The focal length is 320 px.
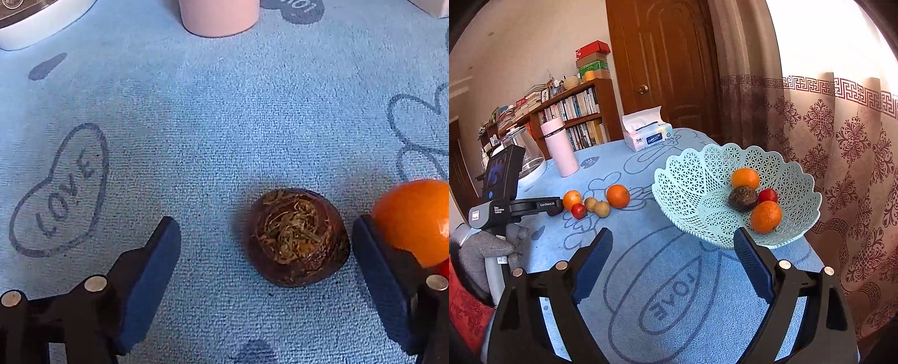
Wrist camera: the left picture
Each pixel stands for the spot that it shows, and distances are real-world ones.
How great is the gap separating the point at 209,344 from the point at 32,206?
0.377ft

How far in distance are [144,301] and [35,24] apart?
0.897 feet

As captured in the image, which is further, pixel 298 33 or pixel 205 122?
pixel 298 33

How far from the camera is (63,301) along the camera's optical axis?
7.4 cm

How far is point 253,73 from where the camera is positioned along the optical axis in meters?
0.19

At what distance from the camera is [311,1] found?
0.24m

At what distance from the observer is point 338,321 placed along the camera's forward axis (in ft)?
0.36

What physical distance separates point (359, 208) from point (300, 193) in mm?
35

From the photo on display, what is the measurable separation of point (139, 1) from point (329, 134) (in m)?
0.23

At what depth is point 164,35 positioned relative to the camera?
22.2cm

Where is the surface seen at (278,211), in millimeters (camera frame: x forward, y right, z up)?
(118, 20, -11)

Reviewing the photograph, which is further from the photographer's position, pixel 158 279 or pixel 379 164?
pixel 379 164

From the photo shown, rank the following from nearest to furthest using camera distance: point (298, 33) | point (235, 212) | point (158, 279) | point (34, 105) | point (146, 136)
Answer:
point (158, 279) → point (235, 212) → point (146, 136) → point (34, 105) → point (298, 33)

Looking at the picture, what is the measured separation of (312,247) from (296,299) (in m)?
0.03

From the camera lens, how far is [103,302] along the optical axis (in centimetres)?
7.5

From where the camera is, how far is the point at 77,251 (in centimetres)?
13.5

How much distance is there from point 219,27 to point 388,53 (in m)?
0.13

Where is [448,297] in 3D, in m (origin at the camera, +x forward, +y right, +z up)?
(0.063, 0.056, -0.033)

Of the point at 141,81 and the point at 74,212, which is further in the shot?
the point at 141,81

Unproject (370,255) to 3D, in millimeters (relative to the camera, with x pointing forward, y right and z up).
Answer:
(94, 47, -26)

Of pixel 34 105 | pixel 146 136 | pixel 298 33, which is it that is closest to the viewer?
pixel 146 136

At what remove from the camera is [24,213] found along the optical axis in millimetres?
147

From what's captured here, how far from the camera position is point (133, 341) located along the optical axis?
0.07 m
